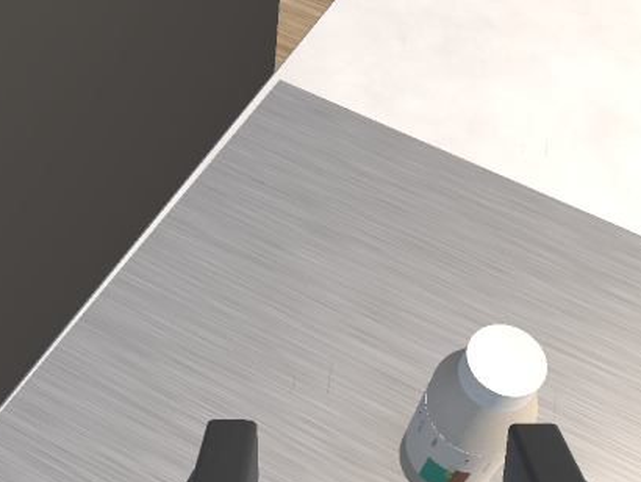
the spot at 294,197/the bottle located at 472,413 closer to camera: the bottle located at 472,413
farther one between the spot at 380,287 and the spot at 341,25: the spot at 341,25
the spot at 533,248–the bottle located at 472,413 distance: 177 mm
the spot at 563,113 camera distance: 516 mm
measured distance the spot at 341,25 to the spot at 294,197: 165 mm
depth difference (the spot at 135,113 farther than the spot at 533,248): 598 mm
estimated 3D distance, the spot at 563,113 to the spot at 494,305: 172 mm
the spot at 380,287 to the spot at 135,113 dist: 711 mm
